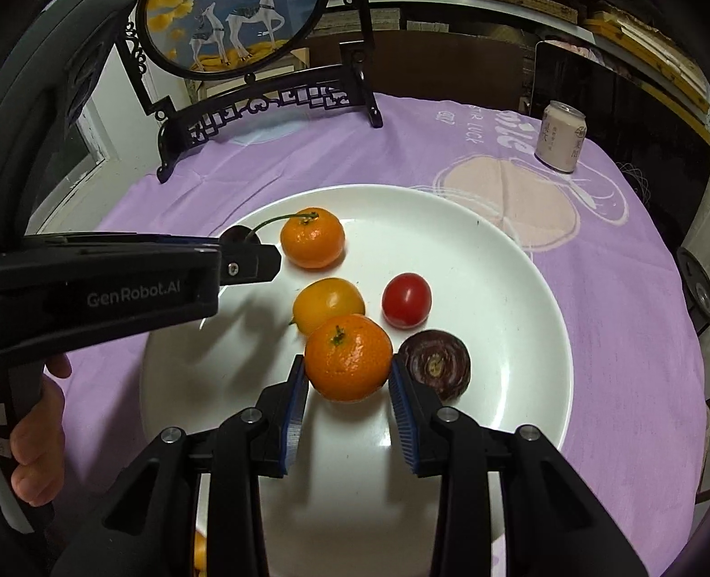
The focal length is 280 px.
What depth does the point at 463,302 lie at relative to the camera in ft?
0.561

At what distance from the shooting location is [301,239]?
0.589ft

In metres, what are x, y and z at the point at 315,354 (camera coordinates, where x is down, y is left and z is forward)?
(0.026, 0.016, 0.108)

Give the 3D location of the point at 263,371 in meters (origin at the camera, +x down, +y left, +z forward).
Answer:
(0.051, 0.056, 0.160)

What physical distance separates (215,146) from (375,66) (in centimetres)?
78.5

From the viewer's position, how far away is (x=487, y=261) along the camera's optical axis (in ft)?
0.570

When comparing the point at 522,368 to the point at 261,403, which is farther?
the point at 522,368

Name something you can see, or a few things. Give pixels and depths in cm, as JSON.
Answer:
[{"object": "pale can", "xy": [561, 137], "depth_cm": 24.2}]

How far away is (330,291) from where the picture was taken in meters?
0.150

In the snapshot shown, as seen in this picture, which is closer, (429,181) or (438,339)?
(438,339)

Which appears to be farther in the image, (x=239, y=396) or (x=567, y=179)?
(x=567, y=179)

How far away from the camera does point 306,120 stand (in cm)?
42.4

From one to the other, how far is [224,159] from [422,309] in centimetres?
39.0

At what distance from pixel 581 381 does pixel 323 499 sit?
6.82 inches

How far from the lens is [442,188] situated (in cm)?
25.9

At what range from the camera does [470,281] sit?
177 mm

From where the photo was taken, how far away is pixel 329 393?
104mm

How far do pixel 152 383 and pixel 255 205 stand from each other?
7.84 inches
